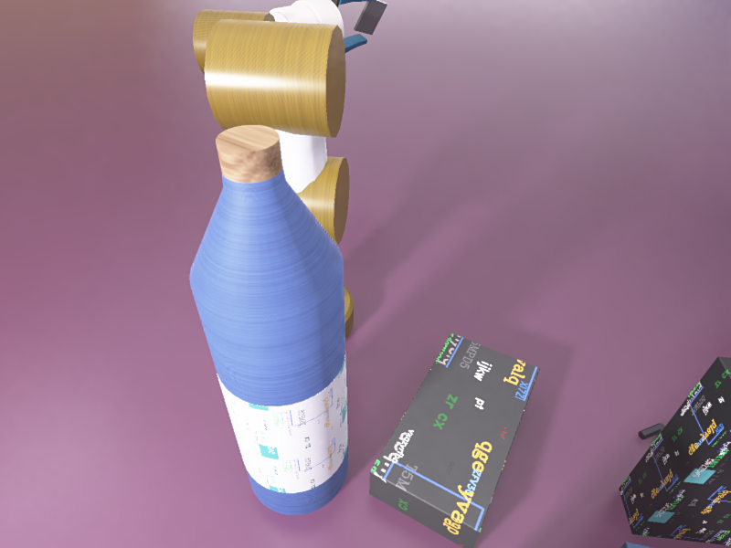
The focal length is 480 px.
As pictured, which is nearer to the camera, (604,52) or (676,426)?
(676,426)

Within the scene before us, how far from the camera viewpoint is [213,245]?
24.7 cm

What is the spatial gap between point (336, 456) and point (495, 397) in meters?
0.159

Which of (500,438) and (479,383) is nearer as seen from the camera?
(500,438)

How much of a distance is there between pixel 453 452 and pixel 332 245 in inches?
8.86

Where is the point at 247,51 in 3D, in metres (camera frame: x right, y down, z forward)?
(-0.083, -0.155, 0.335)

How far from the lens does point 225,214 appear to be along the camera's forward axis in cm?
24.0

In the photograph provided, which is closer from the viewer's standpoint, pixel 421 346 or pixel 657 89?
pixel 421 346

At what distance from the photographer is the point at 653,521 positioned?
37.1 cm

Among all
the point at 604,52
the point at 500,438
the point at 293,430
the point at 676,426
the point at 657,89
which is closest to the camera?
the point at 293,430

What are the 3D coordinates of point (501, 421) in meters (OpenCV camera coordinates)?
(0.119, 0.130, 0.421)

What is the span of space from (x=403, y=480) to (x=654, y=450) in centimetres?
19.3

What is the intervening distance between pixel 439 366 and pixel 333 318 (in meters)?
0.217

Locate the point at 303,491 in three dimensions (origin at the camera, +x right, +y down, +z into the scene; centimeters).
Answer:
(-4.8, 16.9, 37.4)

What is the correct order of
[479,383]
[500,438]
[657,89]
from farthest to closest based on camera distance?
[657,89]
[479,383]
[500,438]

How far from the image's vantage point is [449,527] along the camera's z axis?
372 mm

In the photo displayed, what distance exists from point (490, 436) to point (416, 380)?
110 millimetres

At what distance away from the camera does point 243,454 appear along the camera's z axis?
366mm

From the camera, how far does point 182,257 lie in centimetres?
65.6

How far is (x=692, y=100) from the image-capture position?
3.661ft

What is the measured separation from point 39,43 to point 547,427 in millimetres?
1690

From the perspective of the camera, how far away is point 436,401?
437mm

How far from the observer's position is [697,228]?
0.720 m
